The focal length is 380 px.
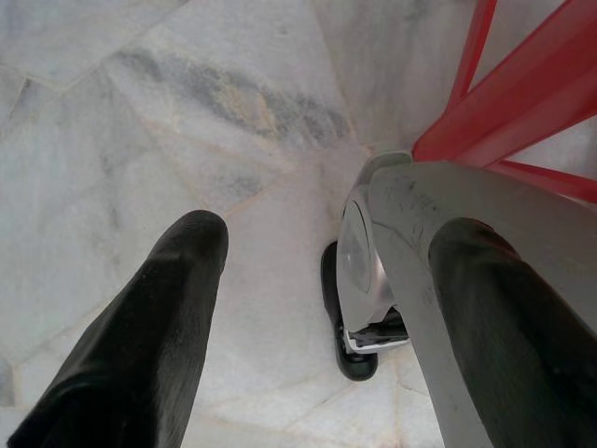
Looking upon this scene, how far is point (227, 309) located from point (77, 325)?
237 millimetres

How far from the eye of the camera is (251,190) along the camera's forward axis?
58.2 centimetres

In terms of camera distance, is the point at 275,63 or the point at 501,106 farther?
the point at 275,63

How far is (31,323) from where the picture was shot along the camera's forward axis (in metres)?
0.59

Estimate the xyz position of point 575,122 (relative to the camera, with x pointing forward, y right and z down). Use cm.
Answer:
(30.3, 22.0, -8.1)

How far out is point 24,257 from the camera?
0.60m

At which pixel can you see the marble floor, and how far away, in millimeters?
(141, 121), 595 millimeters

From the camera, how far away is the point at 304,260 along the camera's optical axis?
22.65 inches

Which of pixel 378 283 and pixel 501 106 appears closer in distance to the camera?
pixel 378 283

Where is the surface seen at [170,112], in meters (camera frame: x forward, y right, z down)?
(0.593, -0.206, -0.175)

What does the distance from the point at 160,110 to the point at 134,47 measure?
11.3 cm

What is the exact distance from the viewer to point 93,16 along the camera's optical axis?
1.993 ft

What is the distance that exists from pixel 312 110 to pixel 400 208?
17.25 inches

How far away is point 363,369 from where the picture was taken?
1.814 feet

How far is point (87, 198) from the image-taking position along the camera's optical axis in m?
0.60

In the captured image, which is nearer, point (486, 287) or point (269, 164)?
point (486, 287)

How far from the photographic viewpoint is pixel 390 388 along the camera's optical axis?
57.0cm

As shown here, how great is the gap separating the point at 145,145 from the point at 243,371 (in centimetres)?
38.3
